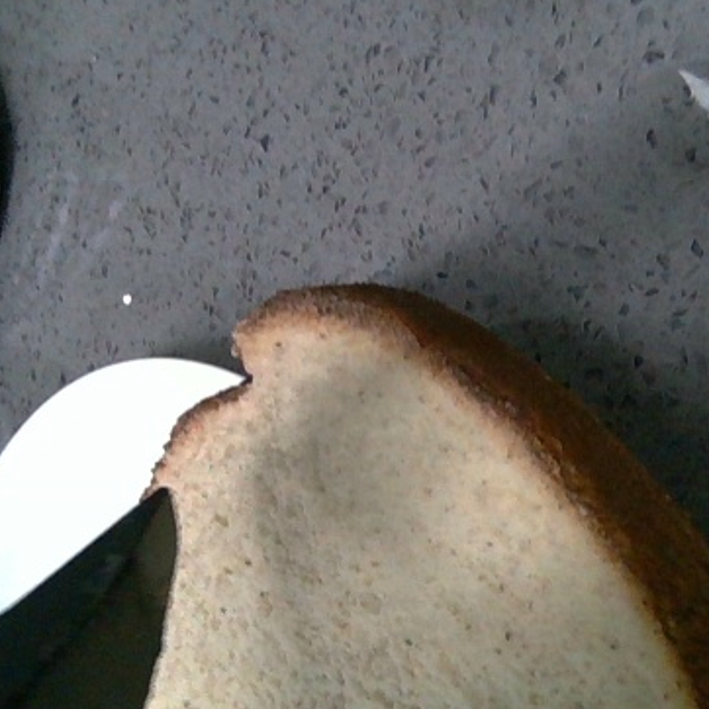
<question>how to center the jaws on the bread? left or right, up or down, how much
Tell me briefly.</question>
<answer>The offset is 0.2 centimeters left and 0.3 centimeters down.</answer>
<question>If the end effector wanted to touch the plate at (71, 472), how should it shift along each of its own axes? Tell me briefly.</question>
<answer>You'd move 8.7 centimeters left, 5.3 centimeters down and 7.0 centimeters forward.</answer>
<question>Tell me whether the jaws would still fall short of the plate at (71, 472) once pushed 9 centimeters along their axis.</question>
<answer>No</answer>
